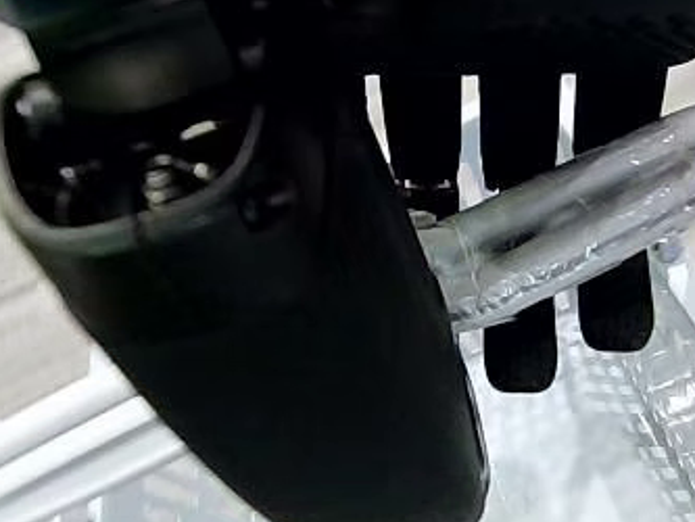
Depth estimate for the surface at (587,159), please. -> 93 mm
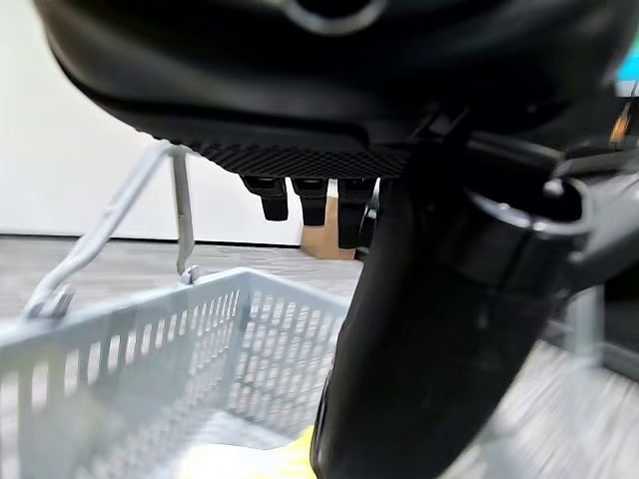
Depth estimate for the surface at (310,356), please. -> 365 mm
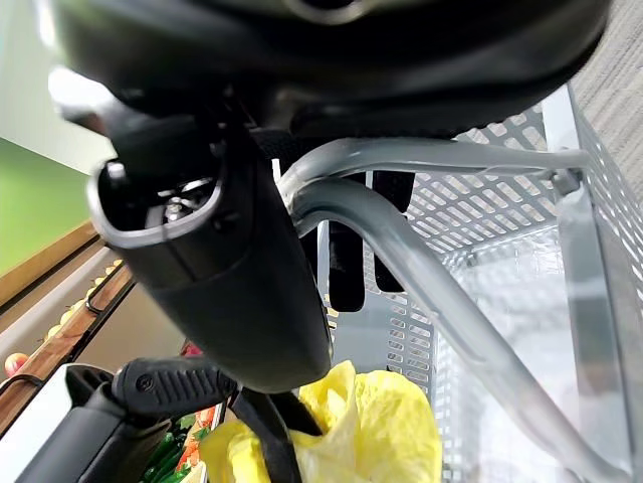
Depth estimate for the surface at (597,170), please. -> 178 mm
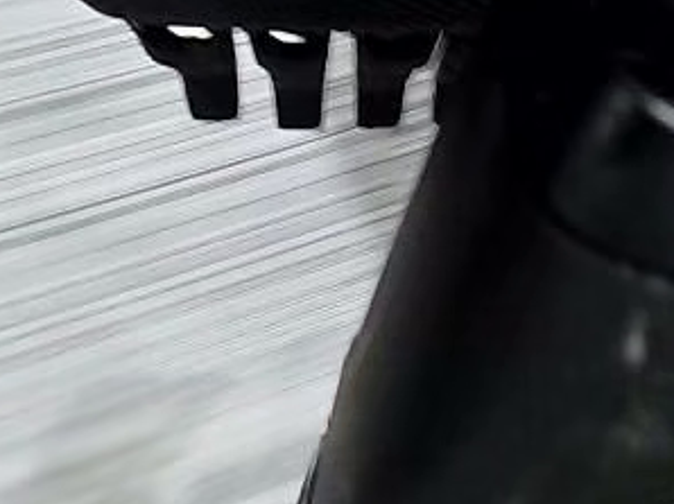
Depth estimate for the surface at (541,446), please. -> 62 mm
